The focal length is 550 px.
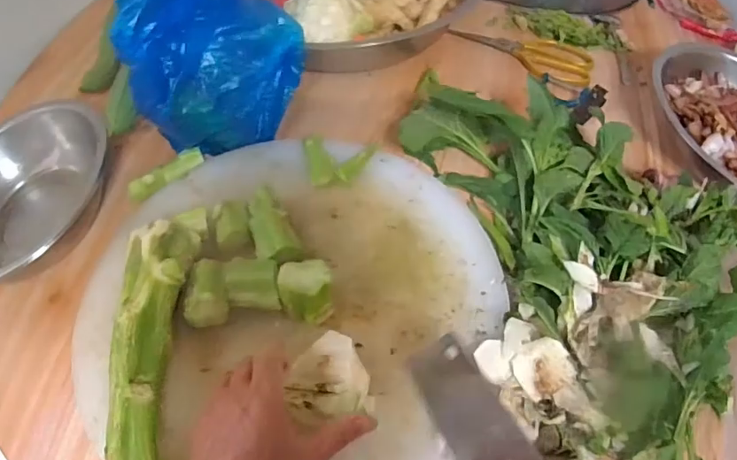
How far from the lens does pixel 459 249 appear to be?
0.521 m

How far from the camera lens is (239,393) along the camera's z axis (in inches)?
13.68

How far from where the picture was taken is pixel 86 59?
78.2 cm

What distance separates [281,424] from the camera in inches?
12.98

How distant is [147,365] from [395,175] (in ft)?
1.022

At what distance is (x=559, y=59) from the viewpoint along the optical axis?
2.333 feet

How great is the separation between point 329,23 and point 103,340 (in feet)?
1.507

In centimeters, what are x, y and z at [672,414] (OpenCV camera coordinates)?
(28.9, 15.4, 43.0)

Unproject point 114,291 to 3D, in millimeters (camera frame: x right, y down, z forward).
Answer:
(-253, 56, 501)

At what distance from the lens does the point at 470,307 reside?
0.483 meters

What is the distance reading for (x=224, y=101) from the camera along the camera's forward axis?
1.784 feet

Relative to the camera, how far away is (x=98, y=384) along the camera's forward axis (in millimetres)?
450

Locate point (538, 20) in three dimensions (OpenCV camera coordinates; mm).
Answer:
(261, -323, 757)

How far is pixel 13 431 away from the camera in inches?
17.89
